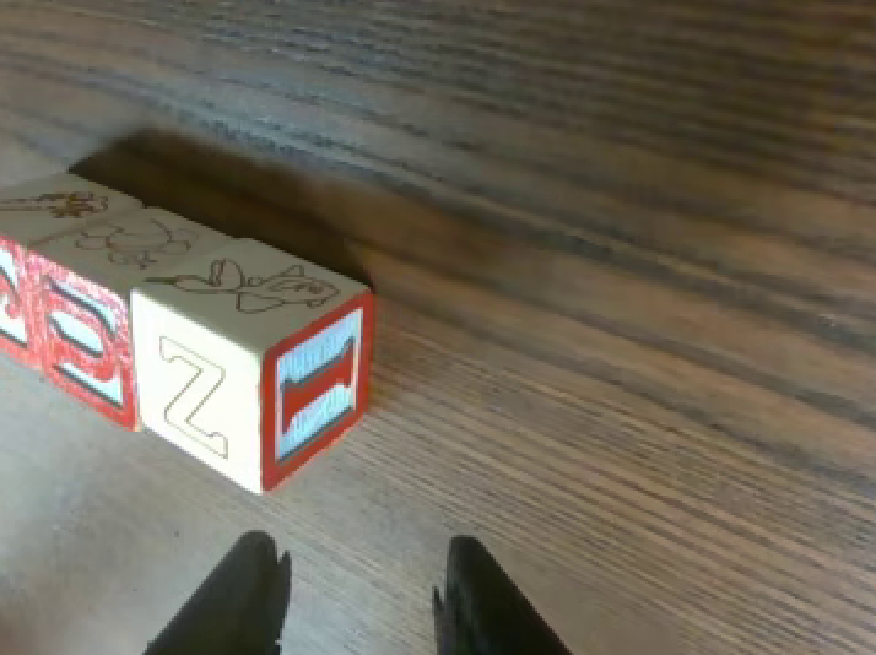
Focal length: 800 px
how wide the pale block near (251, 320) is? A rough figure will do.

4 cm

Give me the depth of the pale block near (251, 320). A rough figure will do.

13 cm

